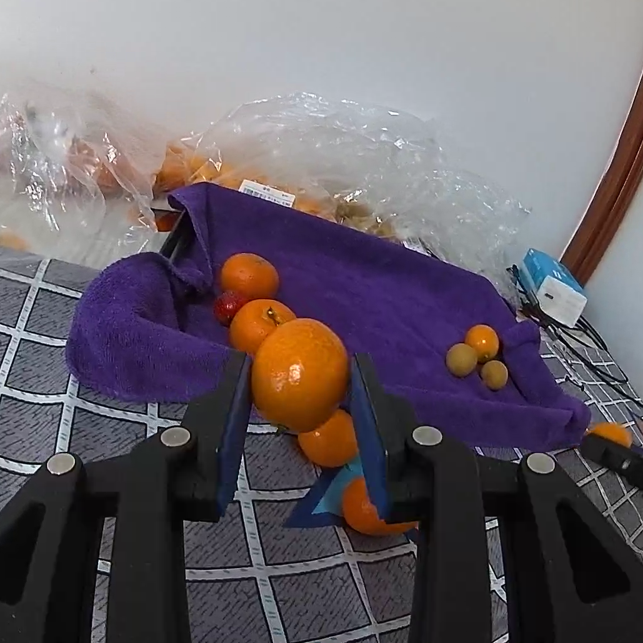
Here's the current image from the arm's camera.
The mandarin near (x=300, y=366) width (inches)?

1.1 in

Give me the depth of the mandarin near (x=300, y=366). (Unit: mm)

103 mm

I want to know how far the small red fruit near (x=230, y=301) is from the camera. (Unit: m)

0.237 m

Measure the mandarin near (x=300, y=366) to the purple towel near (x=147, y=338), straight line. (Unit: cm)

9.5 cm

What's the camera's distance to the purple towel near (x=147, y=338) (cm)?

16.6 cm

